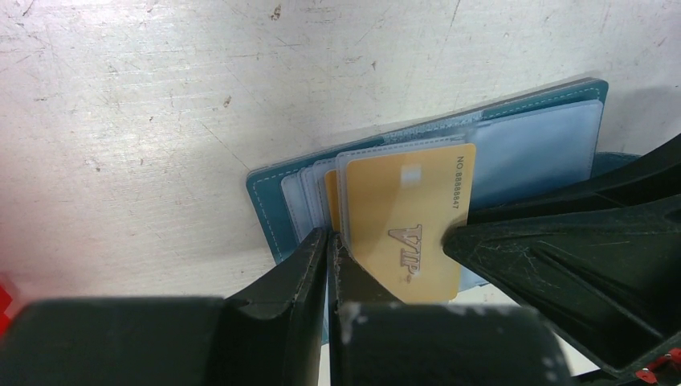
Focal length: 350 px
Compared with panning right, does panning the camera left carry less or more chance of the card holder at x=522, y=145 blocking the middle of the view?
less
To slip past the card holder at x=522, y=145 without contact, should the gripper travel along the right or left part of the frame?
left
